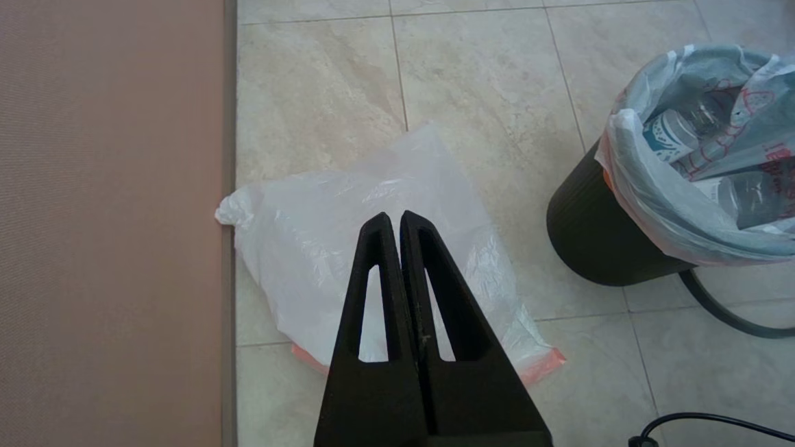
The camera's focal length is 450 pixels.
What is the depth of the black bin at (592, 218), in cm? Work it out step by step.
True span ≈ 18.0 cm
Opposite edges: (564, 182), (643, 281)
Span in pixels = √((643 - 564)² + (281 - 182)²) = 127 px
Depth = focal length × true span / span in pixels = 450 × 18.0 / 127 = 63.8 cm
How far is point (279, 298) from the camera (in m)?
0.542
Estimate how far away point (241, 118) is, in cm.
79.9
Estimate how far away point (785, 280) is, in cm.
70.4
